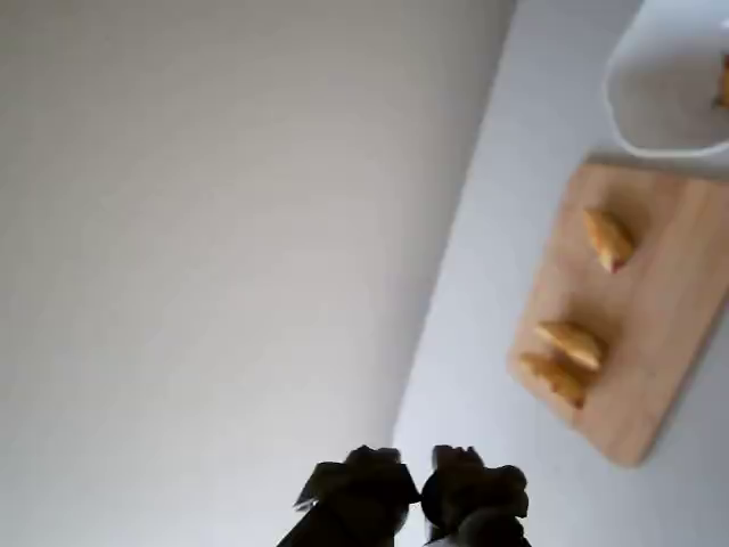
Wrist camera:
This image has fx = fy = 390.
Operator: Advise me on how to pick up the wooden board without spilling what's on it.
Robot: Grip it firmly by its edges and keep it level as you lift so the loose pieces don't slide off.
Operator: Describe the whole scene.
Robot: A wooden board with three small golden-brown pieces on it lies on a pale surface, next to a white container that is partly out of view. A plain, light grey wall fills much of the left side, and dark gripper fingers show at the bottom. The picture is tilted and somewhat blurry.
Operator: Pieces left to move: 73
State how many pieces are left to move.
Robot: There are 73 pieces left to move.
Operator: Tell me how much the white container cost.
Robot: Can't tell its price from the photo.
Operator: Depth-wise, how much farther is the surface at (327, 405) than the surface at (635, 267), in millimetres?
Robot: 294 millimeters
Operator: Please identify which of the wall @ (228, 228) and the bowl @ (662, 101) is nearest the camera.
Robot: The bowl
